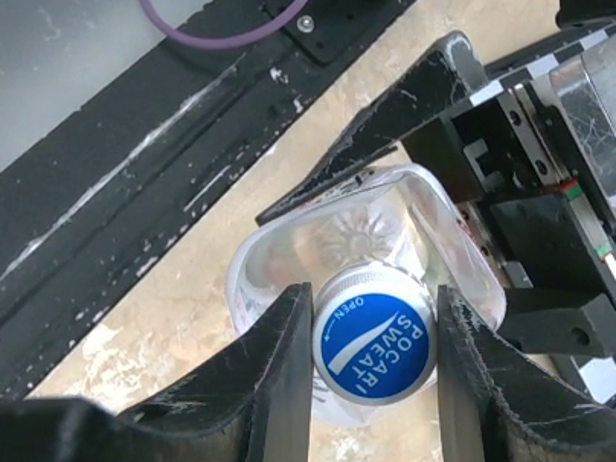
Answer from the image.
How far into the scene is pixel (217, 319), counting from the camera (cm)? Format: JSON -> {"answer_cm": 43.6}
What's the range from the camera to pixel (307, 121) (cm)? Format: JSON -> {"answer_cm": 48.0}
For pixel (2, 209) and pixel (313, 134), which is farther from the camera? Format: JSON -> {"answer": "pixel (313, 134)"}
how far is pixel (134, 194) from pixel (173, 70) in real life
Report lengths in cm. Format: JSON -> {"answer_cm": 9.7}
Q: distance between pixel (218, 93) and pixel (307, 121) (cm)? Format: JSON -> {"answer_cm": 7.0}
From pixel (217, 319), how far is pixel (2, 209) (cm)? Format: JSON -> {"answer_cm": 15.5}
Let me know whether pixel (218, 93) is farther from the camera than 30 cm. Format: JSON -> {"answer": true}
